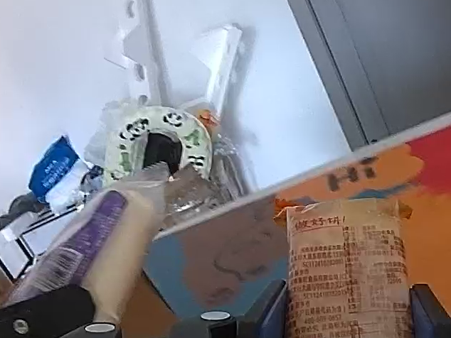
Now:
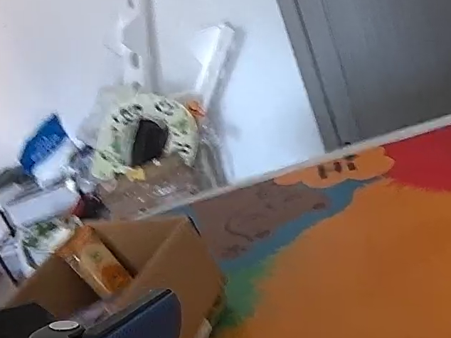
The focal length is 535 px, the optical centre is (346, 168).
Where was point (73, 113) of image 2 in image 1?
[81, 134]
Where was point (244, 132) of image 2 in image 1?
[262, 138]
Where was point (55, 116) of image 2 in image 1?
[64, 138]
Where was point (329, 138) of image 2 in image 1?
[354, 138]
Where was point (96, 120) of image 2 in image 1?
[102, 138]
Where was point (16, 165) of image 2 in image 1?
[27, 192]
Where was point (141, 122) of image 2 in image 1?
[150, 137]
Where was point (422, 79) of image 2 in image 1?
[448, 66]
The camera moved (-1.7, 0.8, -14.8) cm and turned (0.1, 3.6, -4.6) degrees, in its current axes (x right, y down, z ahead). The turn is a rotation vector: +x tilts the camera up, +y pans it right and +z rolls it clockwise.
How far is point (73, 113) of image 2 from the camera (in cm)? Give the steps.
Match in image 1: (81, 134)
Lens distortion: too large to triangulate
Depth by eye: about 203.3 cm
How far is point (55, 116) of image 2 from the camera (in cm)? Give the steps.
Match in image 1: (64, 138)
Lens distortion: too large to triangulate
Depth by eye: about 201.9 cm
